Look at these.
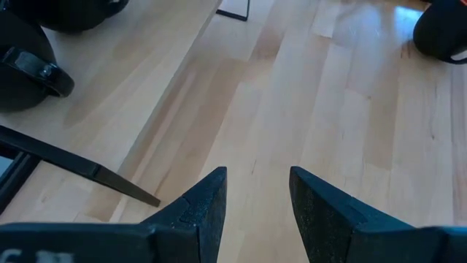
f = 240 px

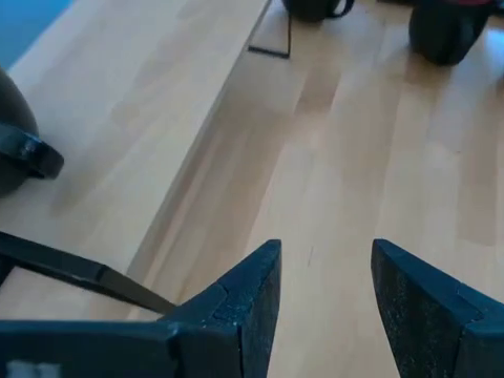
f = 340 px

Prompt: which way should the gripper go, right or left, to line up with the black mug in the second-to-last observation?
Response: left

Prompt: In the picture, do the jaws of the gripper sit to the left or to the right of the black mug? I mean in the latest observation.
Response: right

